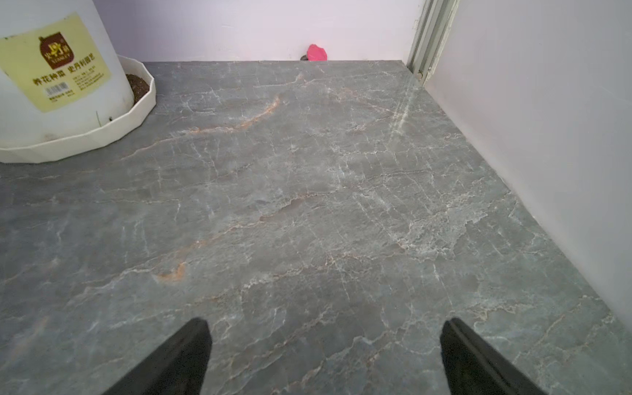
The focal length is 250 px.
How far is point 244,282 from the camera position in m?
0.172

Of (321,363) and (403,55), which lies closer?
(321,363)

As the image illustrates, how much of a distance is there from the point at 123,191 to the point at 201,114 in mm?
114

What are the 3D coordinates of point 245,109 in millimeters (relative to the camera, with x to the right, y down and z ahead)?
(-83, -99, 294)

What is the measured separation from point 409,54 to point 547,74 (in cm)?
20.6

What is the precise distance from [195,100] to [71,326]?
233 millimetres

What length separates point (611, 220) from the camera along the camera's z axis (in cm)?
22.0

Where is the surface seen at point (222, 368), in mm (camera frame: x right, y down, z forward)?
(-53, 91, 143)

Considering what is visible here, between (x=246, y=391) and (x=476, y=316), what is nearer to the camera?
(x=246, y=391)

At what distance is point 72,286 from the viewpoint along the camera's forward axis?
0.165 metres

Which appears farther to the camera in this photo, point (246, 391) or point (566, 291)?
point (566, 291)

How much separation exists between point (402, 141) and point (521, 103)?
0.164 m

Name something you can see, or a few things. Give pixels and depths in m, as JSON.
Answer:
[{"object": "leafy plant", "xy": [42, 69], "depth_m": 0.188}]

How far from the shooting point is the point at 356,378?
143 mm

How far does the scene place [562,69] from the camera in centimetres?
25.1

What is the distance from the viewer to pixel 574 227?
24.4cm

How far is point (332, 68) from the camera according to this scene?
373 millimetres

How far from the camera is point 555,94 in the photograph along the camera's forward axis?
0.259 metres
